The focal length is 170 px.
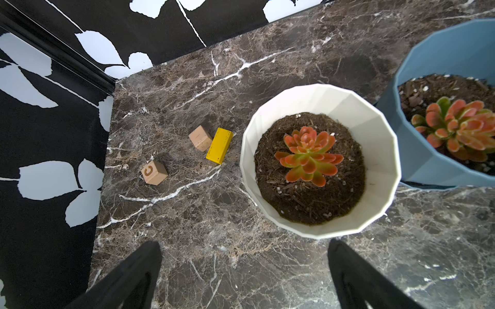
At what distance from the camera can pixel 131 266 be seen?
0.239 feet

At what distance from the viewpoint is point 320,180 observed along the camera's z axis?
17.6 centimetres

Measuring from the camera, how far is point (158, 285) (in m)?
0.285

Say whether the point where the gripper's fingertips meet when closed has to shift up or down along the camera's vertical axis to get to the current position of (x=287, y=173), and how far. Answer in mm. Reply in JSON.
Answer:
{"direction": "up", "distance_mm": 25}

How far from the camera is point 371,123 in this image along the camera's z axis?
16.5 centimetres

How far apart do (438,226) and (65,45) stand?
73.0 centimetres

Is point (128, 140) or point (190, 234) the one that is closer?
point (190, 234)

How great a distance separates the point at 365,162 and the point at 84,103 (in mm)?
589

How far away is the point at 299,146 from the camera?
181mm

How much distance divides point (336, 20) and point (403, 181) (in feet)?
0.989

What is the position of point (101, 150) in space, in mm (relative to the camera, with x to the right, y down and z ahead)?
(-365, 0, 445)

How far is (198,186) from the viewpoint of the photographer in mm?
316

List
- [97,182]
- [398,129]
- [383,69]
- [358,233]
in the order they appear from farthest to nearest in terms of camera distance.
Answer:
1. [97,182]
2. [383,69]
3. [358,233]
4. [398,129]

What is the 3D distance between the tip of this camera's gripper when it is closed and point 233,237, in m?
0.198

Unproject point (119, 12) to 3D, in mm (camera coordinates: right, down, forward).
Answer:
(-248, -258, 348)

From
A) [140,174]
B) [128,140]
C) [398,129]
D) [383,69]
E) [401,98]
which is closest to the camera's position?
[398,129]

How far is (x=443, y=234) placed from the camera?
21.3 cm

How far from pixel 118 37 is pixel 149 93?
0.126 metres

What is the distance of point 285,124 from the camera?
0.717ft

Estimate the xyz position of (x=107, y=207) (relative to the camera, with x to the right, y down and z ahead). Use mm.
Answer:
(-281, 111, 357)

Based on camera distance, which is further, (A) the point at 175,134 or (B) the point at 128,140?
(B) the point at 128,140

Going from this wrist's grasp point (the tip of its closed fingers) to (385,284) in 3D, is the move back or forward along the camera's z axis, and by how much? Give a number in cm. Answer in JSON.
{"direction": "back", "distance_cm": 3.2}

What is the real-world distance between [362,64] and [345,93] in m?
0.193

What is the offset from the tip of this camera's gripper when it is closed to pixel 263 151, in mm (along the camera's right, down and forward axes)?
(24, -48, 120)

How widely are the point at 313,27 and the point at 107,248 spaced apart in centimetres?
57.4

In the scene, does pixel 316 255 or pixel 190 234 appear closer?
pixel 316 255

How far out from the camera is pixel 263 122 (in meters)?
0.205
